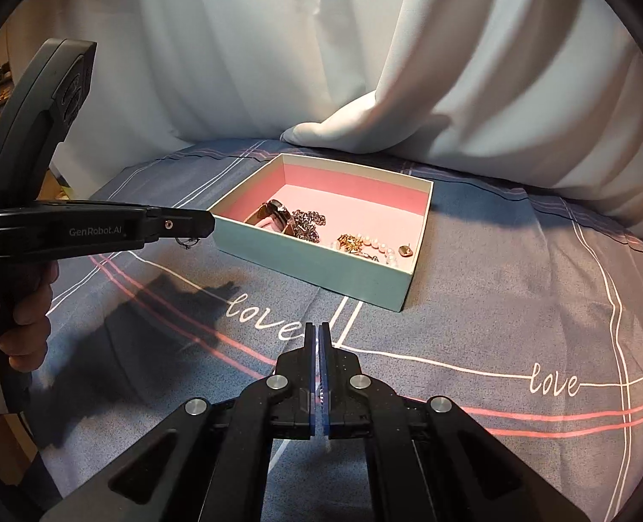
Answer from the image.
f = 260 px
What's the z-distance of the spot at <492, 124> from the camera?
Approx. 9.5 inches.
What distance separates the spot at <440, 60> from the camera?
Approx. 7.8 inches.
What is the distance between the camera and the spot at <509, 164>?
Approx. 10.9 inches.
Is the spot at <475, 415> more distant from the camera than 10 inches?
No.
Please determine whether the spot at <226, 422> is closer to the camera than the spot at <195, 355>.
Yes.
